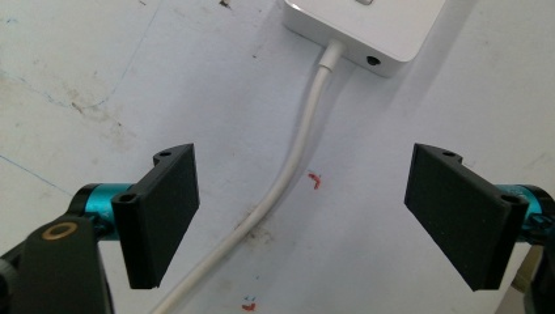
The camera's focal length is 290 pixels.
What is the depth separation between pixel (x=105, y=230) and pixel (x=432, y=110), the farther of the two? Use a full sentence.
Depth-wise, pixel (x=432, y=110) exceeds pixel (x=105, y=230) by 11.3 cm.
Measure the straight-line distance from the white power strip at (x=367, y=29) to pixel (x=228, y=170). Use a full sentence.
As the crow flies, the white power strip at (x=367, y=29) to pixel (x=228, y=170) is 12.2 cm.
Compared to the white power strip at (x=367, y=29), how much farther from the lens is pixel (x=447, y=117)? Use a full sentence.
The extra depth of pixel (x=447, y=117) over the white power strip at (x=367, y=29) is 2.6 cm.
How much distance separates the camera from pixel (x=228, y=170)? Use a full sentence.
Pixel (x=228, y=170) lies at roughly 19.3 cm from the camera.
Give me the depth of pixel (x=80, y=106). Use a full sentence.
The range from the camera to pixel (x=80, y=106) is 19.8 cm.
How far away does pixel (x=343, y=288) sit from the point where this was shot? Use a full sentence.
In camera coordinates, pixel (x=343, y=288) has a depth of 18.9 cm.
